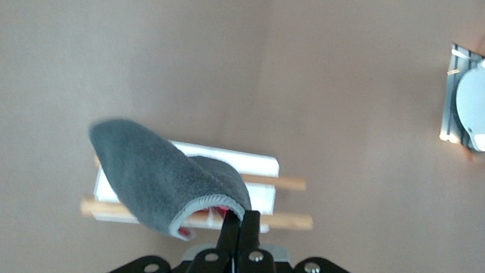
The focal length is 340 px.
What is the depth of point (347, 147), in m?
0.564
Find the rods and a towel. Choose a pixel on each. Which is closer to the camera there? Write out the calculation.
Rods: at (278, 220), depth: about 37.0 cm
Towel: at (160, 181), depth: about 17.7 cm
Comparison: 17.7 < 37.0
Answer: towel
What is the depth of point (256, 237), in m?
0.137
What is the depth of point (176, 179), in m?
0.171
